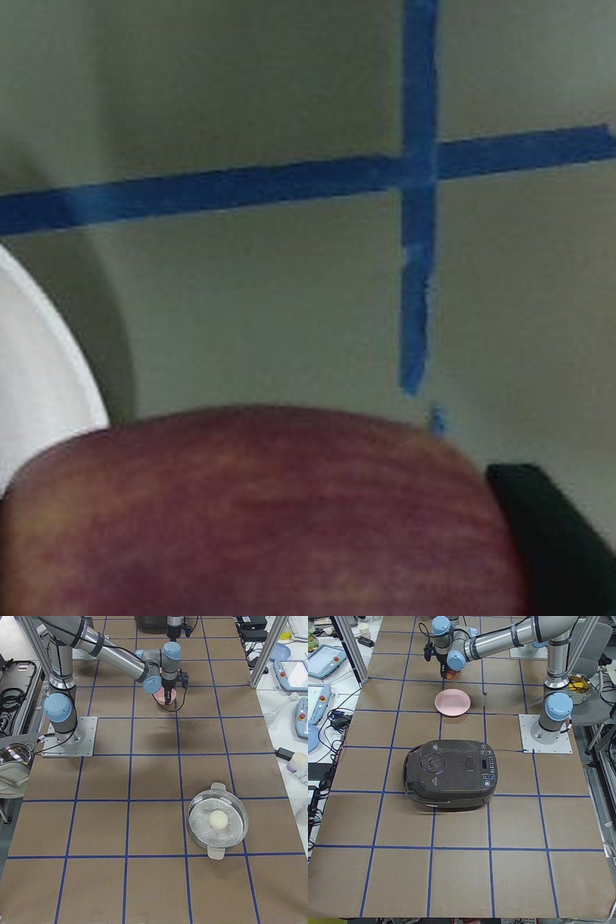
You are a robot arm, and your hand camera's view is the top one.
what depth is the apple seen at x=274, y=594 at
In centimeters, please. 13 cm
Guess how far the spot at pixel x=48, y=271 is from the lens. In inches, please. 10 in
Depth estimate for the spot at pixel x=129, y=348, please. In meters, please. 0.27 m
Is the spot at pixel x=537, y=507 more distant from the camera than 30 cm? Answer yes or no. No
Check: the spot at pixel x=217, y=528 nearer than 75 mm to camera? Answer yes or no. No
